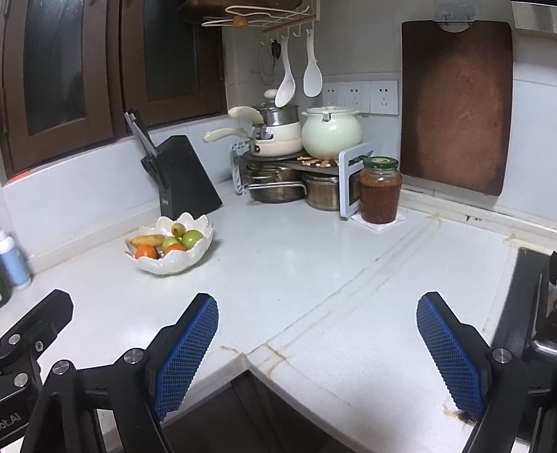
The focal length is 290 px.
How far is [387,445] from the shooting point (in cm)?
21.7

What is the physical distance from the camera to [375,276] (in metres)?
0.484

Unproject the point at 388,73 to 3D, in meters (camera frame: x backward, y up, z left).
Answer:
(-0.624, 0.390, -0.271)

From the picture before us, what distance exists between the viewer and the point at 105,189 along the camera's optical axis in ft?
2.281

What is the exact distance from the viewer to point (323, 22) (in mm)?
700

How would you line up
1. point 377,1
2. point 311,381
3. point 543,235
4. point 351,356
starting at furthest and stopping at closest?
point 377,1 > point 543,235 > point 351,356 > point 311,381

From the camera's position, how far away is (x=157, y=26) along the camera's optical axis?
68.1cm

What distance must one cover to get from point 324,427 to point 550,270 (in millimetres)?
443

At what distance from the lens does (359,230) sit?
646 millimetres

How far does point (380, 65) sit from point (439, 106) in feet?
0.656

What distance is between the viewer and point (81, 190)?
0.648 m

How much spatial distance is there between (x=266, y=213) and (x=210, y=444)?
0.578 meters

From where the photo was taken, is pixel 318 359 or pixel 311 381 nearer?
pixel 311 381

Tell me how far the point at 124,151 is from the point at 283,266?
0.541 m

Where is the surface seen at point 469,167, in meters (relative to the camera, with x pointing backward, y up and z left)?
(-0.536, 0.131, -0.423)

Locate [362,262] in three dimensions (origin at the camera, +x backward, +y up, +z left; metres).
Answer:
(-0.528, -0.070, -0.157)

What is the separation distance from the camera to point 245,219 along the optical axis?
29.93 inches

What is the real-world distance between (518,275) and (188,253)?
623 mm

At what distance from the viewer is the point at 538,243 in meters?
0.456

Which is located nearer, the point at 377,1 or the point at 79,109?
the point at 377,1

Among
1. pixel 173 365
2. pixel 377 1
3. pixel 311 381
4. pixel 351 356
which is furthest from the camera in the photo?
pixel 377 1

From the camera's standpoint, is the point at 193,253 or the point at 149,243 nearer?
the point at 193,253

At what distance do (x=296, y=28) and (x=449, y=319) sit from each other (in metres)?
0.830
